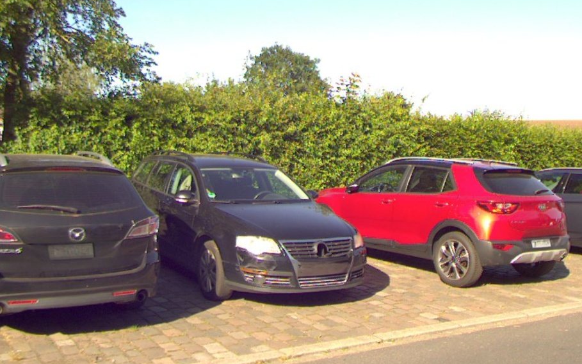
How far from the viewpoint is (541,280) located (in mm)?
8225

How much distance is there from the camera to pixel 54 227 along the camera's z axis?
4.91 metres

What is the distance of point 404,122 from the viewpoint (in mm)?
15329

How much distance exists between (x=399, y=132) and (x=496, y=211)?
765cm

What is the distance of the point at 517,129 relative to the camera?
710 inches

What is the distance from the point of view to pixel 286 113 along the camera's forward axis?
44.5ft

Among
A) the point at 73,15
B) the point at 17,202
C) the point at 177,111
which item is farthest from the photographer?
the point at 73,15

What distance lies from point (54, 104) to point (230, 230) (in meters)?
5.88

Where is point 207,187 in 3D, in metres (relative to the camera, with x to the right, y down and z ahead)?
(-1.03, 0.06, 7.67)

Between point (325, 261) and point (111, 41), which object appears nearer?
point (325, 261)

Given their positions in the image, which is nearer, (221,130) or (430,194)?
(430,194)

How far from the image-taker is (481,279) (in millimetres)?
7962

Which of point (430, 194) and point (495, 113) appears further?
point (495, 113)

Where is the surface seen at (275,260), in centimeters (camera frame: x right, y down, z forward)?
(-16, 74, 630)

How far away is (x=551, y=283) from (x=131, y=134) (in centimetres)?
736

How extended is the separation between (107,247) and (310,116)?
30.1 ft

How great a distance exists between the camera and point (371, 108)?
48.8 ft

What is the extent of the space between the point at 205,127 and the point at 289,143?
203cm

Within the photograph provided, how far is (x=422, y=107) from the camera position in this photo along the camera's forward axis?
16924mm

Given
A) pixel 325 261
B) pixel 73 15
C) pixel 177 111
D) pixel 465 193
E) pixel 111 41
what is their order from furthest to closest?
pixel 73 15 > pixel 177 111 > pixel 111 41 > pixel 465 193 > pixel 325 261

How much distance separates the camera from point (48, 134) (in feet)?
35.5

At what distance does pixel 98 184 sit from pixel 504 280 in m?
5.21

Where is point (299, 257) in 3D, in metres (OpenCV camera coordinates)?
(0.08, 0.71, 6.26)
